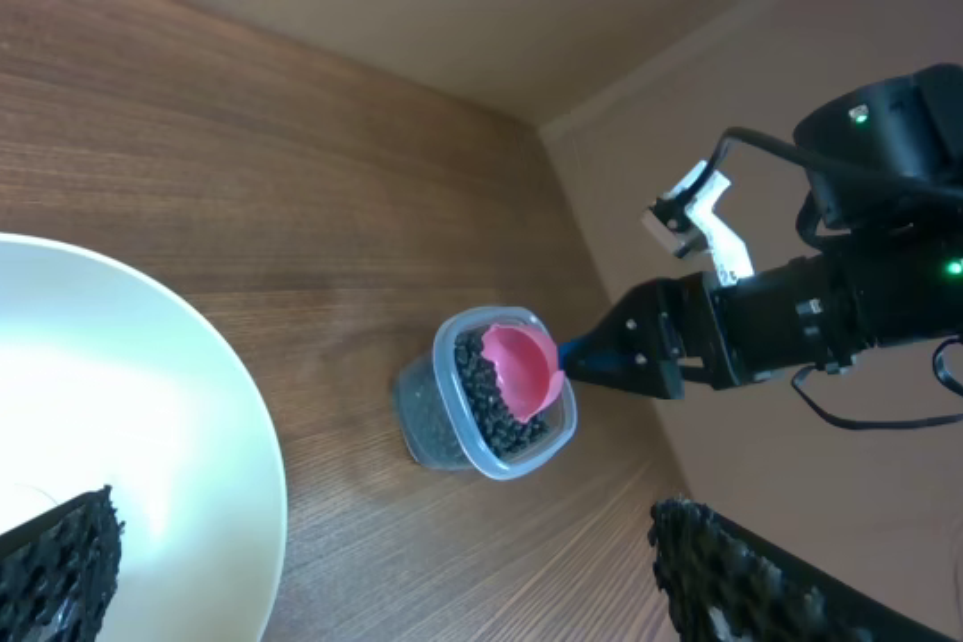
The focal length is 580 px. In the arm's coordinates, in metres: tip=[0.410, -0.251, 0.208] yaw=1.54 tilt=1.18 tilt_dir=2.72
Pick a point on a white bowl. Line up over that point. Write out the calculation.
White bowl: pixel (36, 382)
Where the gripper would land: (22, 618)
Gap right in the image ≈ -0.030 m (as if seen from straight overhead; perspective puts the point's pixel right of the landing spot)
Gap up in the image ≈ 0.083 m
Image right, in the arm's axes = (cos(yaw), sin(yaw)) = (cos(1.54), sin(1.54)) = (0.031, 1.000)
Image up, in the arm's axes = (-sin(yaw), cos(yaw)) = (-1.000, 0.031)
Move = gap right × image right + gap up × image up = -0.030 × (0.031, 1.000) + 0.083 × (-1.000, 0.031) = (-0.084, -0.027) m
New position = tip + move = (0.410, -0.251) + (-0.084, -0.027) = (0.326, -0.278) m
Length of the move = √((-0.084)² + (-0.027)²) = 0.088 m
Already lined up (within 0.02 m)? 0.088 ≥ 0.02, so no
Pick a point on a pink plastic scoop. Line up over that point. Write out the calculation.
Pink plastic scoop: pixel (519, 348)
Where the gripper would land: (22, 618)
Gap right in the image ≈ 0.268 m
Gap up in the image ≈ 0.204 m
Image right, in the arm's axes = (cos(yaw), sin(yaw)) = (cos(1.54), sin(1.54)) = (0.031, 1.000)
Image up, in the arm's axes = (-sin(yaw), cos(yaw)) = (-1.000, 0.031)
Move = gap right × image right + gap up × image up = 0.268 × (0.031, 1.000) + 0.204 × (-1.000, 0.031) = (-0.196, 0.274) m
New position = tip + move = (0.410, -0.251) + (-0.196, 0.274) = (0.214, 0.023) m
Length of the move = √((-0.196)² + 0.274²) = 0.337 m
Already lined up (within 0.02 m)? 0.337 ≥ 0.02, so no
